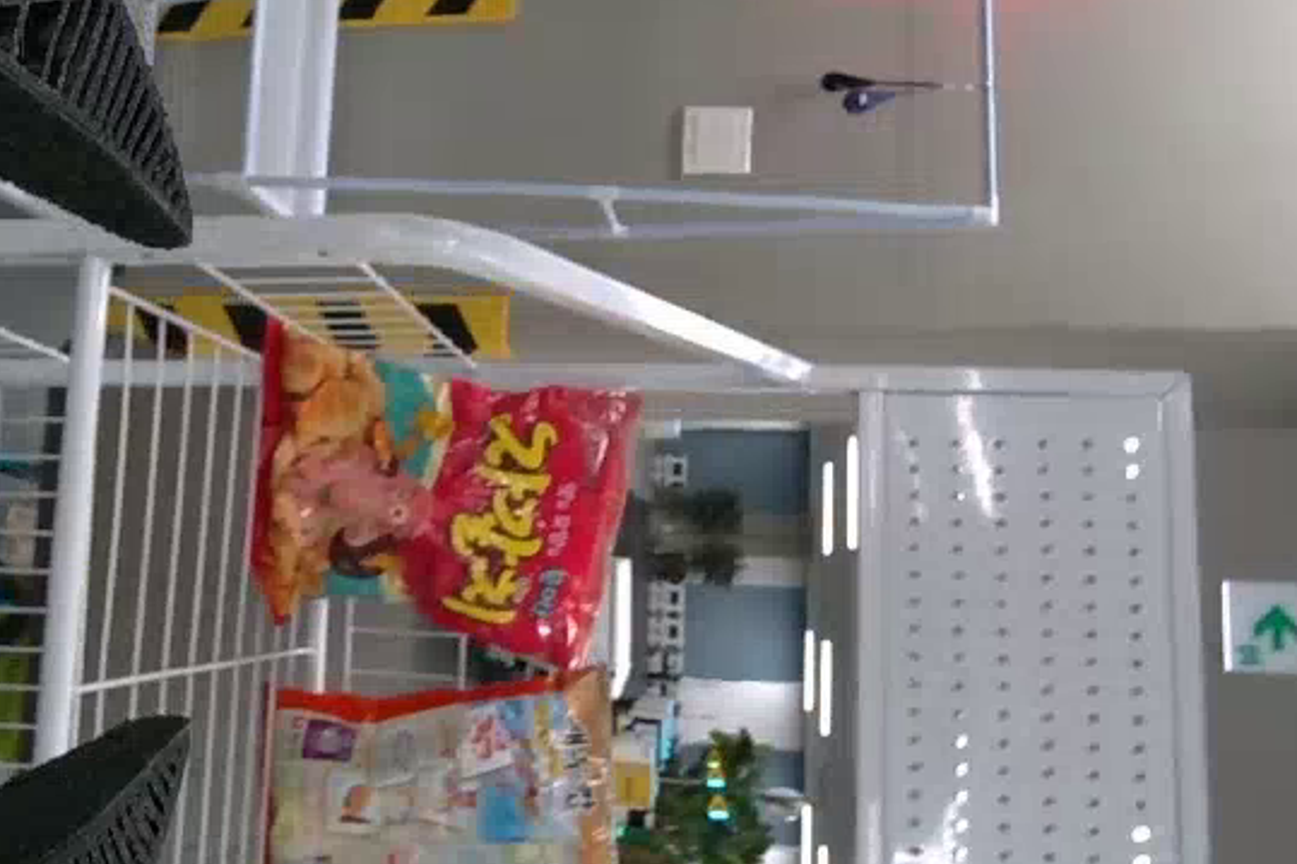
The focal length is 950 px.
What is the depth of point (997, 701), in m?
0.550
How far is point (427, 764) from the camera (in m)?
0.537
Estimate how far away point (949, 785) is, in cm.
54.8
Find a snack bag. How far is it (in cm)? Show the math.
Pixel: (441, 814)
Endpoints: (270, 840), (609, 818)
Size in pixels = sqrt((609 - 270)^2 + (840 - 818)^2) = 340 px
True size ≈ 19.2 cm
Depth = focal length * true size / size in pixels = 950 * 19.2 / 340 = 53.6 cm
